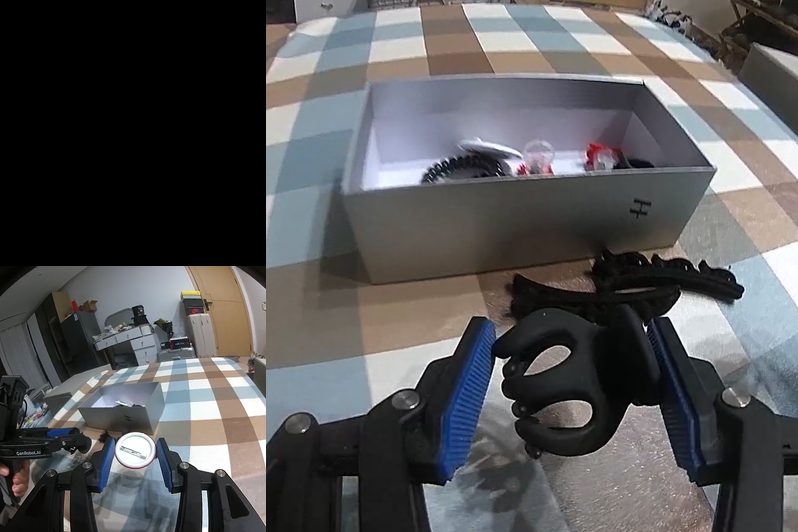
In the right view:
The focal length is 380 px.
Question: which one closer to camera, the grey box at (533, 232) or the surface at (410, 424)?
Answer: That would be the surface at (410, 424).

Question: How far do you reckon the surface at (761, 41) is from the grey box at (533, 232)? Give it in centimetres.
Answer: ~173.4 centimetres

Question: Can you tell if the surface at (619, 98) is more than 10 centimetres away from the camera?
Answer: Yes

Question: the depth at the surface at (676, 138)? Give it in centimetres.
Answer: Somewhere near 20.6 centimetres.

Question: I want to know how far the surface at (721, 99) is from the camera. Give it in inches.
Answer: 14.8 inches or so.

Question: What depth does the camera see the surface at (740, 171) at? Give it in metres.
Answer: 0.291 metres.

